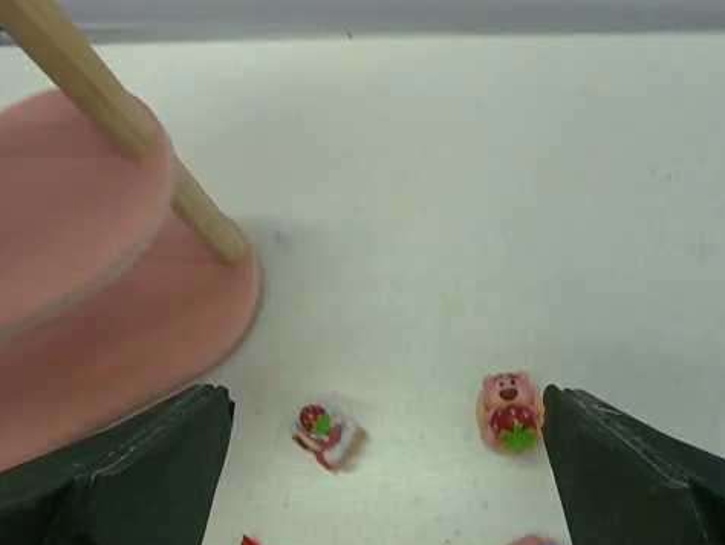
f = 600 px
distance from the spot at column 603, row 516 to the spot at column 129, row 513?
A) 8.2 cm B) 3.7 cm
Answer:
A
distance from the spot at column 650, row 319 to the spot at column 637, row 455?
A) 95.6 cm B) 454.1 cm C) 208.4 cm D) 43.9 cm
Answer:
D
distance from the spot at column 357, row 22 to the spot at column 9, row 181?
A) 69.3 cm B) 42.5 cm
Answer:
B
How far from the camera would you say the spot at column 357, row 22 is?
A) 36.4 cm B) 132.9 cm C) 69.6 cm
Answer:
C
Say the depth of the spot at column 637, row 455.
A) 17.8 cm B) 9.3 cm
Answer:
B
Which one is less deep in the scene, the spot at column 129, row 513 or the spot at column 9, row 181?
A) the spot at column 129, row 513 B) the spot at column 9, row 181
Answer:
A
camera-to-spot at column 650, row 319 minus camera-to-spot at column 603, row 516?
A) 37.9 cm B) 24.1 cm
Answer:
A
